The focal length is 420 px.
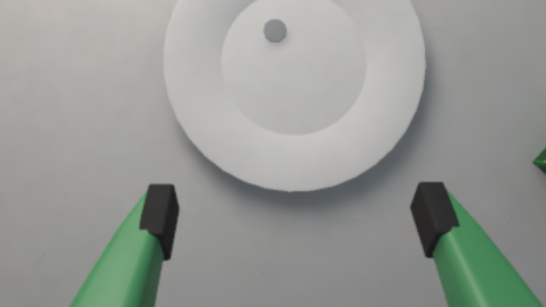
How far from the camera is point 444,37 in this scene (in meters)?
0.371

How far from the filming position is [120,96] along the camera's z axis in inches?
14.29

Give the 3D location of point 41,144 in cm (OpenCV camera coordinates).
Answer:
(-19.8, -0.8, 36.1)

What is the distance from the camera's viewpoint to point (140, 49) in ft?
1.193

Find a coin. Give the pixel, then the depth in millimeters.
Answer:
[275,30], 361 millimeters

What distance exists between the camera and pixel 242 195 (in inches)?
14.38

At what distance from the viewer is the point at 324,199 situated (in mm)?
367

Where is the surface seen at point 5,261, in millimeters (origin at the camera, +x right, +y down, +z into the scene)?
(-225, 91, 360)

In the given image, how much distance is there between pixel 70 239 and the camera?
1.185 ft

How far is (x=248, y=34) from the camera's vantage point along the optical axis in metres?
0.362

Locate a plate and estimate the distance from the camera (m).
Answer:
(303,81), 0.363 m

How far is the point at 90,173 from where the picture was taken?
362 millimetres
